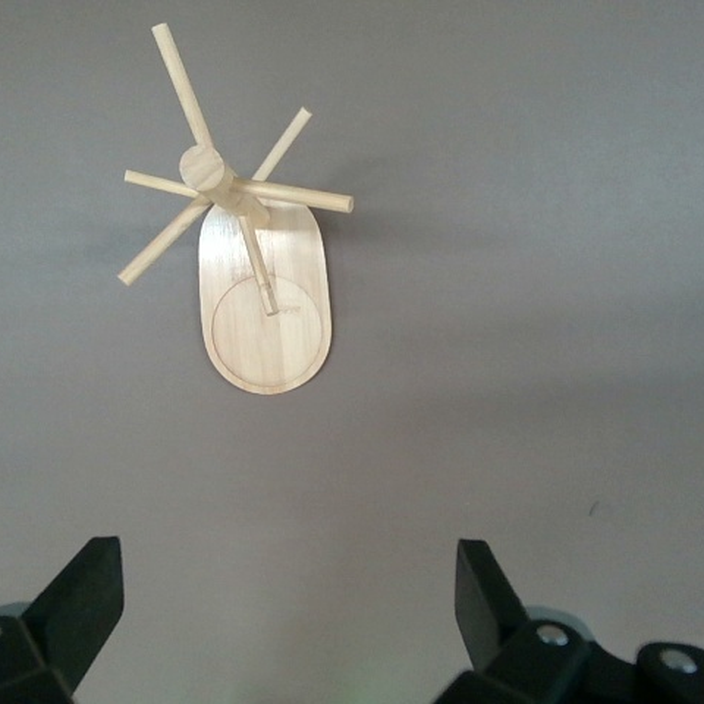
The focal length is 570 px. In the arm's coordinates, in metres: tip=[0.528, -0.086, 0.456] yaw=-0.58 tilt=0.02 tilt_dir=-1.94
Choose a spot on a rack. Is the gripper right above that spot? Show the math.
Rack: at (266, 292)
Going straight down, the gripper lands at: (313, 369)
Gap right in the picture ~ -0.032 m
Gap up in the picture ~ 0.082 m
Picture right, in the arm's axes = (cos(yaw), sin(yaw)) = (cos(-0.58), sin(-0.58)) = (0.836, -0.548)
Picture up, in the arm's axes = (-sin(yaw), cos(yaw)) = (0.548, 0.836)
Move = gap right * picture right + gap up * picture up = -0.032 * (0.836, -0.548) + 0.082 * (0.548, 0.836) = (0.018, 0.086) m
Target = tip + move = (0.528, -0.086) + (0.018, 0.086) = (0.546, 0.000) m
Distance to move = sqrt(0.018**2 + 0.086**2) = 0.088 m
Lined up (within 0.02 m)? 0.088 >= 0.02, so no
